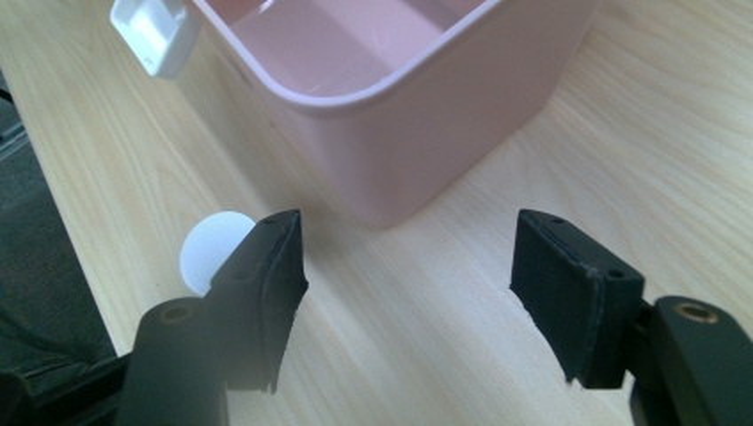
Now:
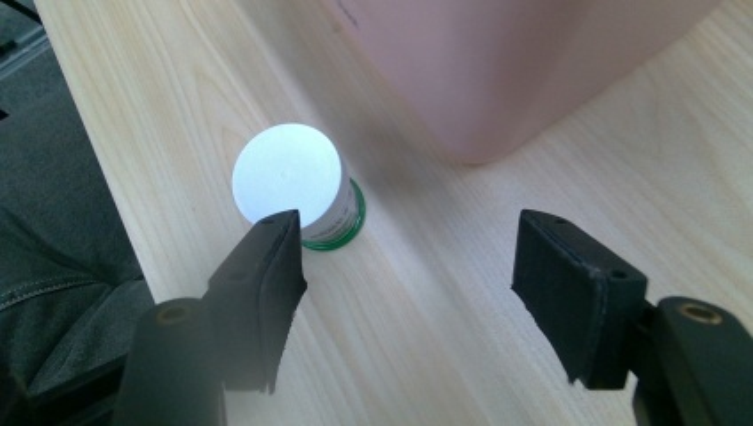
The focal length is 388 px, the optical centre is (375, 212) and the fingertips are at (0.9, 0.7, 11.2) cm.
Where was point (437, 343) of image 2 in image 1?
[365, 381]
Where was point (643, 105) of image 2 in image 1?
[516, 166]
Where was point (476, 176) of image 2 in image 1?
[390, 235]
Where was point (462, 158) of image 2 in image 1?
[378, 222]
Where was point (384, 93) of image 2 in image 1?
[312, 173]
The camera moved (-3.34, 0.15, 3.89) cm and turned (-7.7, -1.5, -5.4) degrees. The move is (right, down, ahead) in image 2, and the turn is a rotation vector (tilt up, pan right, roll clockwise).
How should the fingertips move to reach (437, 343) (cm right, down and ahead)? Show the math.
Same point in image 1: (365, 381)
Lens distortion: small
Corrected for the turn = (365, 381) rotated by (7.7, 1.5, 5.4) degrees = (363, 321)
Shift in x = 363 - 437 = -74 px
Pixels from centre = 363 - 375 = -12 px
Depth = (focal length * move right - pixels from centre * move ahead) / shift = (388 * (-3.34) - (-12) * 3.89) / (-74) = (-1295.92 - (-46.68)) / (-74) = -1249.24 / (-74) = 16.9 cm
Right of the camera = (x - centre x) * depth / focal length = (437 - 375) * 16.9 / 388 = 2.7 cm
Down from the camera = (y - centre y) * depth / focal length = (343 - 212) * 16.9 / 388 = 5.7 cm
Offset = (right, down, depth) - fingertips = (2.7, 5.7, 16.9) - (0.9, 0.7, 11.2) = (1.8, 5.0, 5.7) cm
Is that point where the fingertips would close? no
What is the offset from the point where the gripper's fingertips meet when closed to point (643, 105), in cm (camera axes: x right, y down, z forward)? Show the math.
Same point in image 1: (516, 166)
Lens distortion: small
Corrected for the turn = (516, 166) rotated by (7.7, 1.5, 5.4) degrees = (537, 126)
Shift in x = 537 - 643 = -106 px
Pixels from centre = 537 - 375 = 162 px
Depth = (focal length * move right - pixels from centre * move ahead) / shift = (388 * (-3.34) - 162 * 3.89) / (-106) = (-1295.92 - 630.18) / (-106) = -1926.1 / (-106) = 18.2 cm
Right of the camera ~ 12.7 cm
Down from the camera ~ -5.1 cm
Offset = (right, down, depth) - fingertips = (12.7, -5.1, 18.2) - (0.9, 0.7, 11.2) = (11.8, -5.8, 7.0) cm
Is that point where the fingertips would close? no
